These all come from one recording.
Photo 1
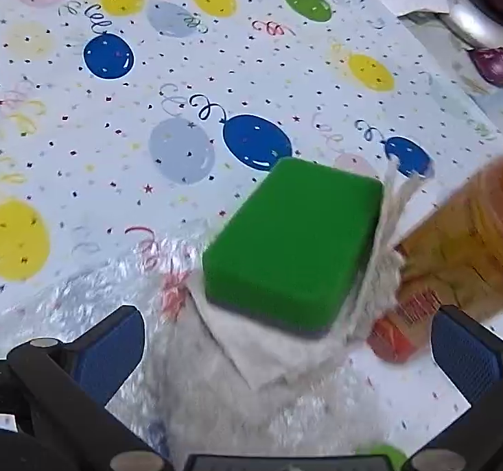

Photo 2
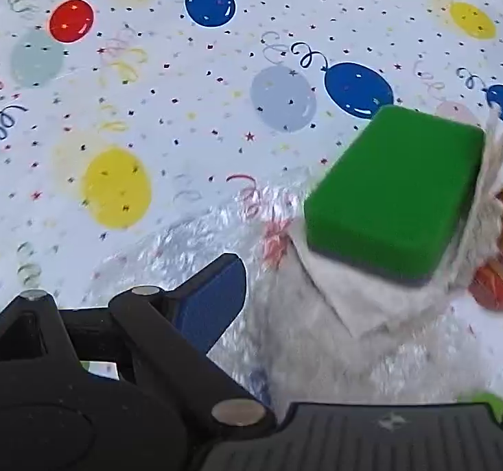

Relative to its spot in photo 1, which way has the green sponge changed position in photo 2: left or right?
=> right
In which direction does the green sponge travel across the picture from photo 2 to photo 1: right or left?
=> left
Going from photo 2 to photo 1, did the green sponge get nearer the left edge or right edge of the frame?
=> left edge
